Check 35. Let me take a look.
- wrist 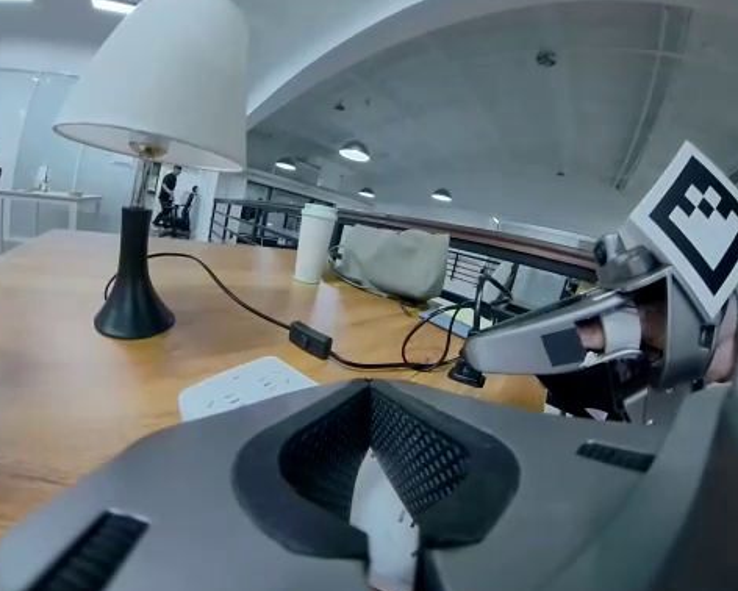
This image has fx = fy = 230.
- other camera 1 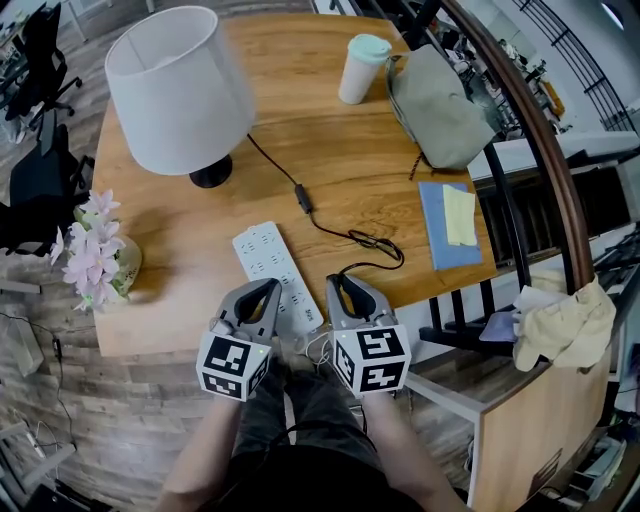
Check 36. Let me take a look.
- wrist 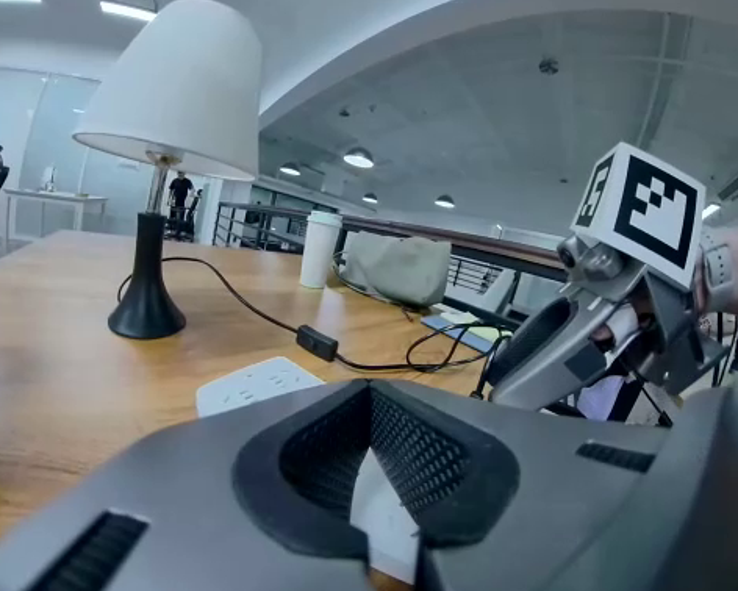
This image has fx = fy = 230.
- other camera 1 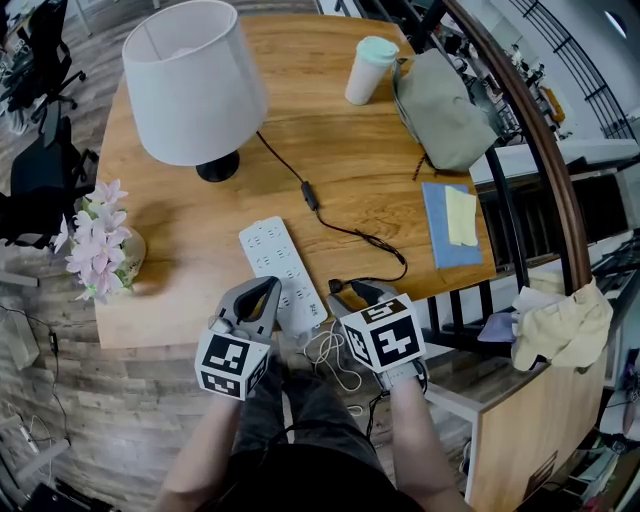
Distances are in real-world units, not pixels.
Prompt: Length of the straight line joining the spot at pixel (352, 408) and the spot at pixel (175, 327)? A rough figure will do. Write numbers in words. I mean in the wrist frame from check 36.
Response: one foot

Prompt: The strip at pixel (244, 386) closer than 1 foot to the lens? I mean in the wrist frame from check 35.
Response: yep

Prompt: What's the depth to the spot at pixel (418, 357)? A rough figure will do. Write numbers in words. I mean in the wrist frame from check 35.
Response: one foot

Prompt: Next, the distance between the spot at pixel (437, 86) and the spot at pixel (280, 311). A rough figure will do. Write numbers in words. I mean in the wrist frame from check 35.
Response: eleven feet

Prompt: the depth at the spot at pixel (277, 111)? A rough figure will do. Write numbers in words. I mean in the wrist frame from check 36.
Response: seven feet

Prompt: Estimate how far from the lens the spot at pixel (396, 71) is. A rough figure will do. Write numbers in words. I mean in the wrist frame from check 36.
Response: seven feet

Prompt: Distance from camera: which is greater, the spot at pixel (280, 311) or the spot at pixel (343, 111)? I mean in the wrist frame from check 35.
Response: the spot at pixel (343, 111)

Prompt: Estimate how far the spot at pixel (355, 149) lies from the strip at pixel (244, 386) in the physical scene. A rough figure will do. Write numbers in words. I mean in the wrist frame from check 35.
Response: thirteen feet

